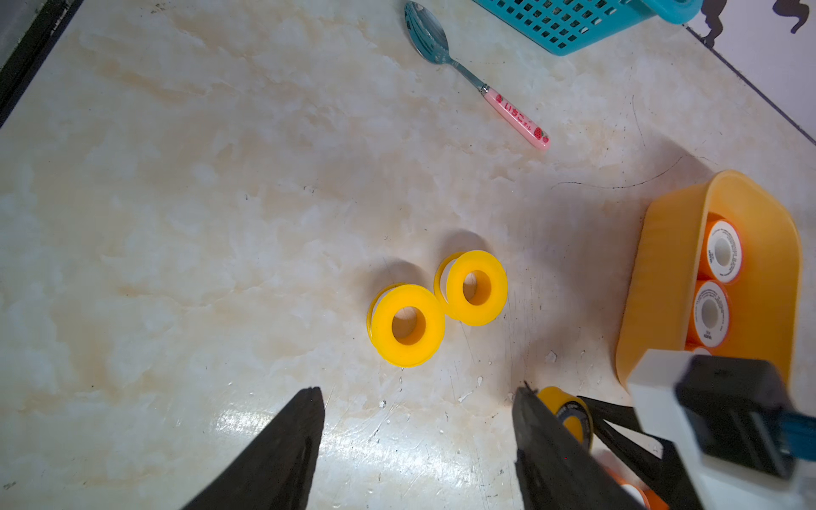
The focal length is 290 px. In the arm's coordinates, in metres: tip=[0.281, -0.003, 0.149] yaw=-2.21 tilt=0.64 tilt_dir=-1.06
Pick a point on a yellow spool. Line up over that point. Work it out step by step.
Yellow spool: at (477, 310)
Where the gripper would land: (359, 333)
Gap right in the image ≈ 0.090 m
Gap up in the image ≈ 0.016 m
Image right, in the arm's axes = (cos(yaw), sin(yaw)) = (cos(-2.21), sin(-2.21)) = (-0.597, -0.803)
Image up, in the arm's axes = (-sin(yaw), cos(yaw)) = (0.803, -0.597)
Move = gap right · image right + gap up · image up = 0.090 · (-0.597, -0.803) + 0.016 · (0.803, -0.597) = (-0.041, -0.082) m
Target = tip + move = (0.281, -0.003) + (-0.041, -0.082) = (0.240, -0.085) m
Length of the move = √((-0.041)² + (-0.082)²) = 0.092 m
Lined up before the move (within 0.02 m)? 0.092 ≥ 0.02, so no
